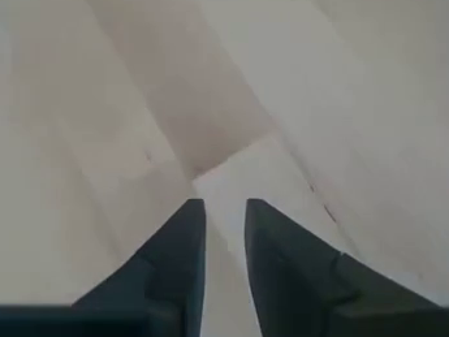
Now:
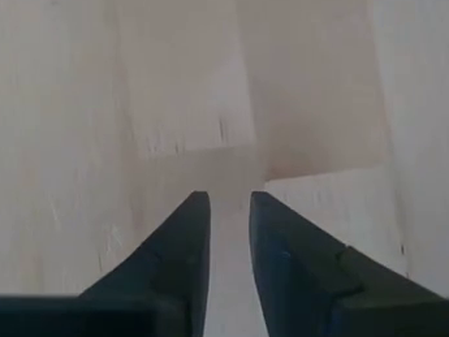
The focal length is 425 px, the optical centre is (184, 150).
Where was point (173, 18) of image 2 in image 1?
[84, 91]
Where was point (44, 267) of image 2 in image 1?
hidden
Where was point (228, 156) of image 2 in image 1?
[159, 172]
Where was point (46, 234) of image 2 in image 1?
[50, 291]
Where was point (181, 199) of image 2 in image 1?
[138, 219]
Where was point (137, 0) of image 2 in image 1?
[55, 89]
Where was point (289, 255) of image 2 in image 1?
on the gripper
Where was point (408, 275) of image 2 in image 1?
[326, 204]
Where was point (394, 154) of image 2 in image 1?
[276, 118]
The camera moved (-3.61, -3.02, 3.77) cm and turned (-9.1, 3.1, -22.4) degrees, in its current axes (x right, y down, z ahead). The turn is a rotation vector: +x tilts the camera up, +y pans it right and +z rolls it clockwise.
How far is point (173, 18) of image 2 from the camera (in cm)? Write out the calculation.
Same point in image 1: (84, 91)
Lens distortion: small
Without the rotation = (84, 91) rotated by (9.1, -3.1, 22.4) degrees = (101, -20)
Disparity in x = 101 - 173 = -72 px
Pixels from centre = 101 - 184 = -83 px
Depth = (focal length * move right - pixels from centre * move ahead) / disparity = (425 * (-3.61) - (-83) * 3.77) / (-72) = (-1534.25 - (-312.91)) / (-72) = -1221.34 / (-72) = 17.0 cm
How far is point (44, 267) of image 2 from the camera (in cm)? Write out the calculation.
Same point in image 1: hidden, so can't triangulate
Depth ≈ 17.3 cm
